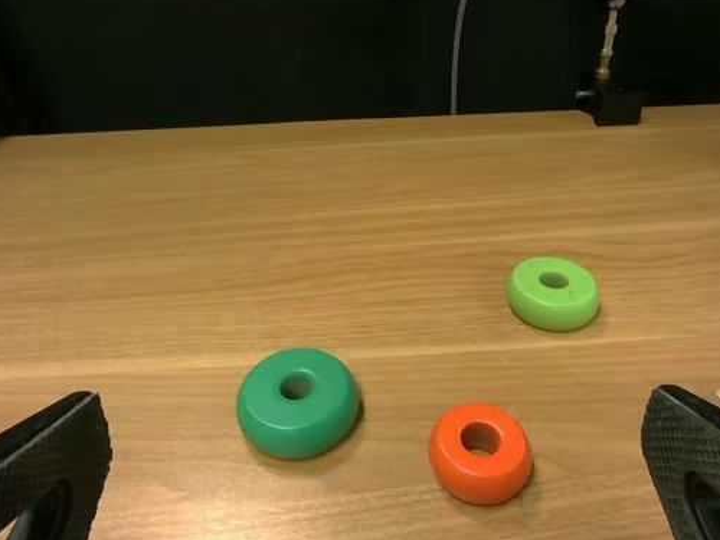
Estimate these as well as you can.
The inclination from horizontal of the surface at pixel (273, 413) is 2°.
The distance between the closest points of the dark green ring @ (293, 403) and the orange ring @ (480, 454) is 3.8 cm.
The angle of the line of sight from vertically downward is 54°.
